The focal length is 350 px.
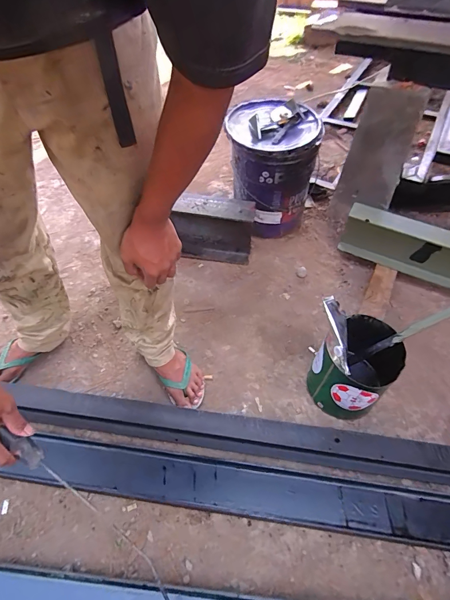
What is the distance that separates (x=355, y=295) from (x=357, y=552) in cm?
70.0

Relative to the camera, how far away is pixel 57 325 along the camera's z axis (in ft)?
3.118

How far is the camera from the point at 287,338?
104.9 centimetres

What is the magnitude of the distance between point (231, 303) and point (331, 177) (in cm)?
88.9

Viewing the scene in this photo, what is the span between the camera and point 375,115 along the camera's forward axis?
44.13 inches

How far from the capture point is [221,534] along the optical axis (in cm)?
73.5

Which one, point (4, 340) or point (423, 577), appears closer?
point (423, 577)

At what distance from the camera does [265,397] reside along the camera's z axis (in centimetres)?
92.2

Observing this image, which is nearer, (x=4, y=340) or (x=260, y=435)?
(x=260, y=435)

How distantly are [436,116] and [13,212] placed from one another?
176.7cm

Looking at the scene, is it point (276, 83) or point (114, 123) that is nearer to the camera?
point (114, 123)

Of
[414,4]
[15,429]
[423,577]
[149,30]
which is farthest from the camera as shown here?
[414,4]

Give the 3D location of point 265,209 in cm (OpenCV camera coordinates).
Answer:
(14.0, -30.8, 118.2)

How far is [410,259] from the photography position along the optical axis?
1123 millimetres

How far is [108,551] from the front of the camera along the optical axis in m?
0.715

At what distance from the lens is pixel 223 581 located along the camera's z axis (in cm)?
68.2

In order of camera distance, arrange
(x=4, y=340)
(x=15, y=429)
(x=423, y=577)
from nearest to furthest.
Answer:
(x=15, y=429), (x=423, y=577), (x=4, y=340)

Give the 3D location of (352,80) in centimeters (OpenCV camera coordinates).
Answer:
(81.8, -141.0, 222.5)

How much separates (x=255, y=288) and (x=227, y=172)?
642mm

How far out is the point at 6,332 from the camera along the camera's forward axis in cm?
106.4

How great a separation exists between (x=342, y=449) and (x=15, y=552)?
70.8 centimetres

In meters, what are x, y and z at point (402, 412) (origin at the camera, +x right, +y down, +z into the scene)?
(0.467, 0.295, 0.910)

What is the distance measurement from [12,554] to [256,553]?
1.642ft
